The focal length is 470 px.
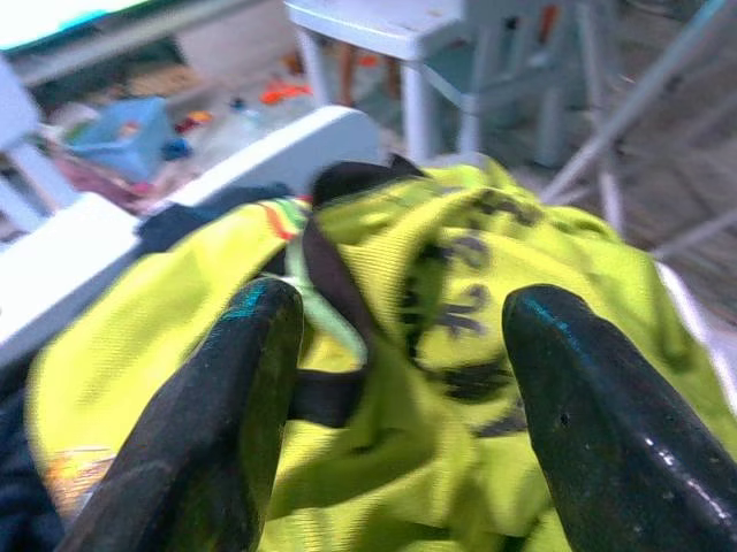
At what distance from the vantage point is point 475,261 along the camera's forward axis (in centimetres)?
17.2

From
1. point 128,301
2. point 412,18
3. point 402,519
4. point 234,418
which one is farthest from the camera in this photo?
point 412,18

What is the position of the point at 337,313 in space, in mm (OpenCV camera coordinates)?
(-12, 12, 153)

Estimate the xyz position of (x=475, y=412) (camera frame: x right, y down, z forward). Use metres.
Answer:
(0.033, 0.044, 0.150)

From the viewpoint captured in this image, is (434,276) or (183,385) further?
(434,276)

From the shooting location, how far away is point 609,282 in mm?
207

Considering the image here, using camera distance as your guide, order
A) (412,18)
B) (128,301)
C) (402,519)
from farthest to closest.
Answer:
(412,18)
(128,301)
(402,519)

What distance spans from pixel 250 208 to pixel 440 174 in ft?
0.314

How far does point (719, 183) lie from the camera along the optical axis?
3.529 ft

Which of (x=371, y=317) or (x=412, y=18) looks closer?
(x=371, y=317)

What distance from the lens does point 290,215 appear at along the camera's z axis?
0.200m

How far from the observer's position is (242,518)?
6.4cm

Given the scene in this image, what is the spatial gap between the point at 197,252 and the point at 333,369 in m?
0.084

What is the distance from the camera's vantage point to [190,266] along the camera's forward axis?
7.29 inches

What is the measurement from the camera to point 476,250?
0.173m

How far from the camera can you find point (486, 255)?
17.2 cm

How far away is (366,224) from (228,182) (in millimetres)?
193

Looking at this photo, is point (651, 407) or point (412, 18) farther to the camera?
point (412, 18)

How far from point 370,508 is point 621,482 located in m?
0.081

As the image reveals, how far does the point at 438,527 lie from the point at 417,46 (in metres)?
0.911

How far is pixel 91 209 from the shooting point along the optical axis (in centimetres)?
95.0

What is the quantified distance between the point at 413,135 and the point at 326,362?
2.996ft

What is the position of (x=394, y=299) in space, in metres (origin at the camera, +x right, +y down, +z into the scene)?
(0.007, 0.008, 0.161)
